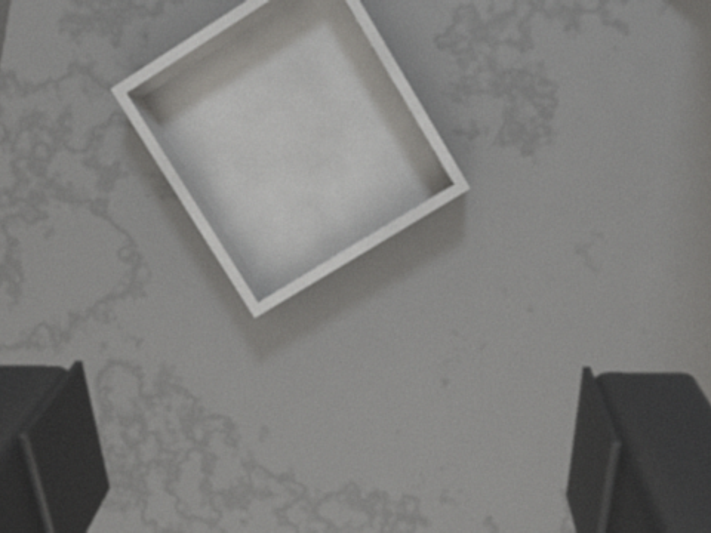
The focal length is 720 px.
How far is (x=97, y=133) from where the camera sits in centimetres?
37.7

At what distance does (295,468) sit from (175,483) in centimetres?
6.6

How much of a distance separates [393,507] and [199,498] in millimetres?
105

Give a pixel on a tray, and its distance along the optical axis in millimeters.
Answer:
(289, 141), 366 millimeters

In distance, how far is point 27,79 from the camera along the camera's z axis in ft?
1.235

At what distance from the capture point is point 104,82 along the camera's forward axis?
0.373m

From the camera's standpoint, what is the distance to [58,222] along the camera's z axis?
1.260 feet

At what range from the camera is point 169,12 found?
0.367 metres

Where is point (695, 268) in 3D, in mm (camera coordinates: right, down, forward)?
(173, 1, 360)

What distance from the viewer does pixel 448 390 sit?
37.8cm

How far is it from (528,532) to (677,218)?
182 mm

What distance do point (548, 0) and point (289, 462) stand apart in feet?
0.891

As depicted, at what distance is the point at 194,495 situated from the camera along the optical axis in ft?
1.298

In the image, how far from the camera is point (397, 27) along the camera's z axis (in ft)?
1.176

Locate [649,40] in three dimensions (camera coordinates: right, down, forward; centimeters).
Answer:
(14.4, -11.1, 35.0)
